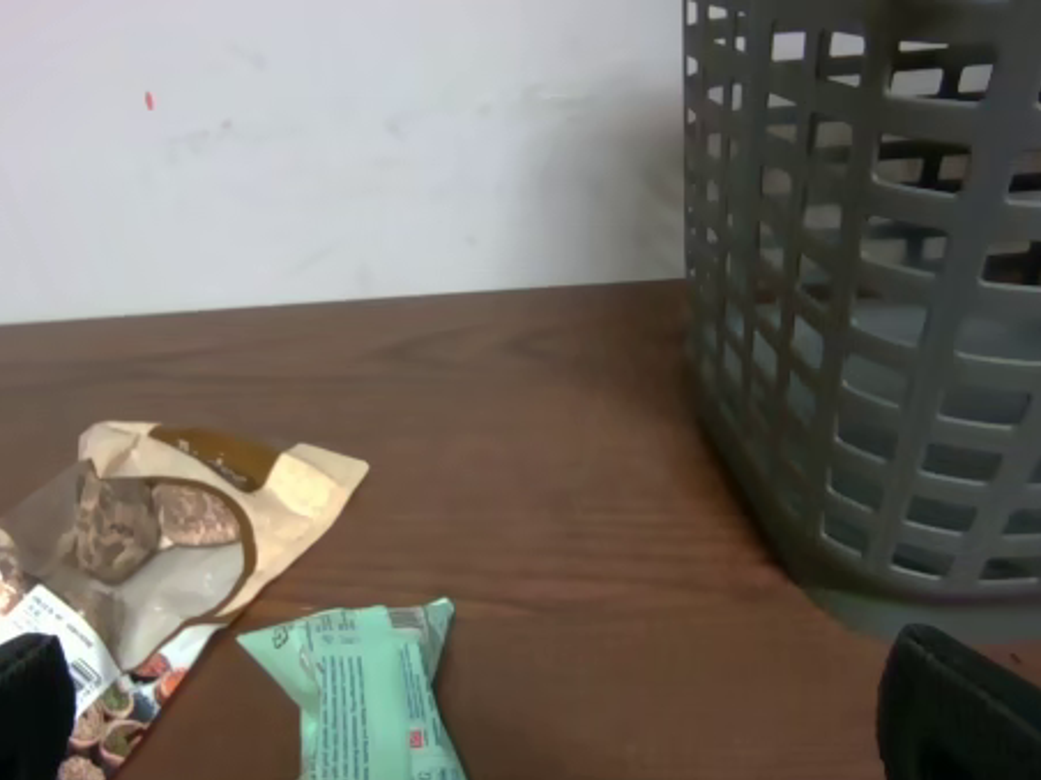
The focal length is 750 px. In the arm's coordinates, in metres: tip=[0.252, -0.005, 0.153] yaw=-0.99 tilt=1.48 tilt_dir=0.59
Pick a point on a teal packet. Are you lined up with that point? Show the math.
Teal packet: pixel (351, 659)
Going straight down, the gripper lands: below the picture
Gap right in the picture ~ -0.033 m
Gap up in the picture ~ 0.107 m
Picture right, in the arm's axes = (cos(yaw), sin(yaw)) = (cos(-0.99), sin(-0.99)) = (0.549, -0.836)
Picture up, in the arm's axes = (-sin(yaw), cos(yaw)) = (0.836, 0.549)
Move = gap right * picture right + gap up * picture up = -0.033 * (0.549, -0.836) + 0.107 * (0.836, 0.549) = (0.071, 0.086) m
Target = tip + move = (0.252, -0.005) + (0.071, 0.086) = (0.323, 0.081) m
Distance to move = sqrt(0.071**2 + 0.086**2) = 0.112 m
Lined up (within 0.02 m)? 0.112 >= 0.02, so no
